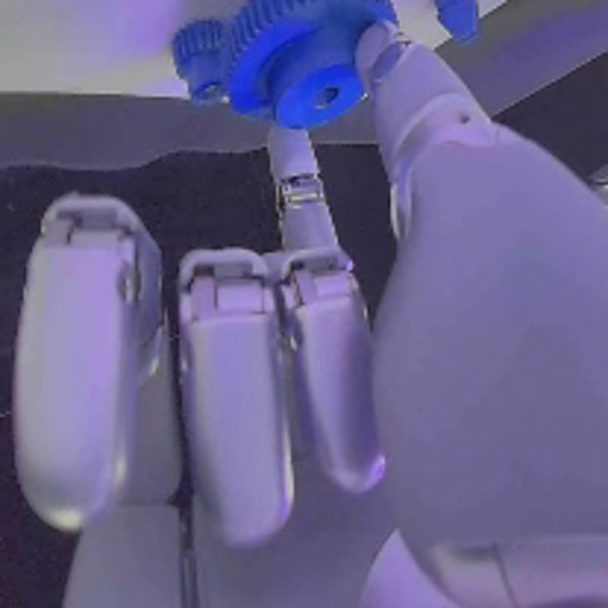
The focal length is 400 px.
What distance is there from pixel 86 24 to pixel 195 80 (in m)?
0.04

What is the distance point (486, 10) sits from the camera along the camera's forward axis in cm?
19.3

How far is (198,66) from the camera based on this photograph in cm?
13.1

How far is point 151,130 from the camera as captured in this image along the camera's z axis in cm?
19.6

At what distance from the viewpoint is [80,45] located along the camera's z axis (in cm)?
11.5

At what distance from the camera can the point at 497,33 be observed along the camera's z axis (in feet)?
0.77

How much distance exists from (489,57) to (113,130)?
11.24 inches

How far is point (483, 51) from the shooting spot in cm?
26.0

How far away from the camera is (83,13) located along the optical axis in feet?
0.34

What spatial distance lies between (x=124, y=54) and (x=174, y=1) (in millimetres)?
28

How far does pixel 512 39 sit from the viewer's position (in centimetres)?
25.5

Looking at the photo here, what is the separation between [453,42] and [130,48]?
20.2 centimetres

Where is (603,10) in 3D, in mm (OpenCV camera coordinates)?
(267, -209, 244)

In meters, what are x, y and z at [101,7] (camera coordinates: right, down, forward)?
(-0.068, -0.069, 0.103)
